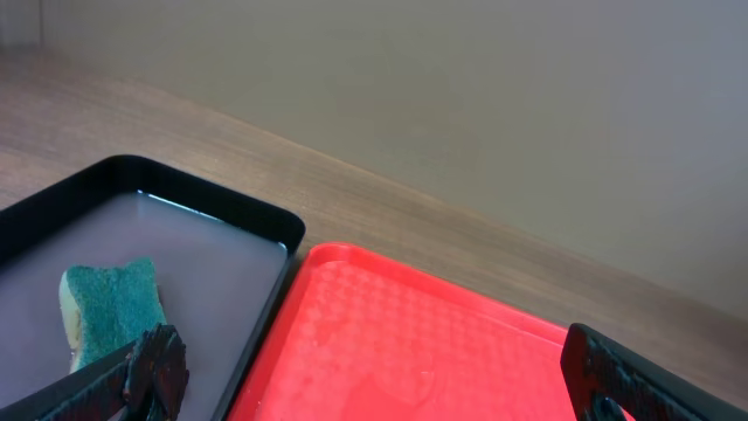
Query: Which direction, left or right, aligns the end effector with the sponge?
Result: left
Query: Estimate how far the black tray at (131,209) sits to the left or right of the gripper tips. In centimeters, please. Leave out the unit. Count right as positive.
Result: -21.7
Query: I want to know how far the sponge is from the camera. In centimeters, please. Leave out the unit.
Result: 22.7
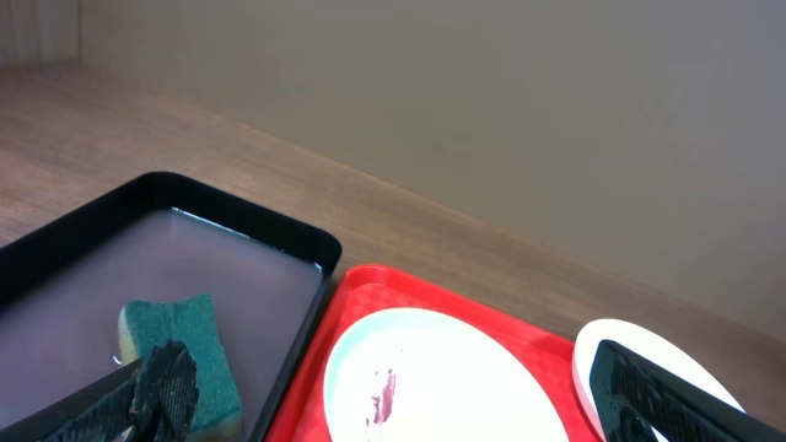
Query: Which direction, left or right, aligns the end effector with the sponge?
Result: left
Query: Estimate how far the white plate at (470,397) sits to the left or right of the gripper tips. In centimeters, please. Leave out the unit. Use signs: + is right.
Result: +6.1
Query: I want to know how far the white plate at (470,397) is from the camera. In centimeters, please. Leave out the unit.
Result: 31.5
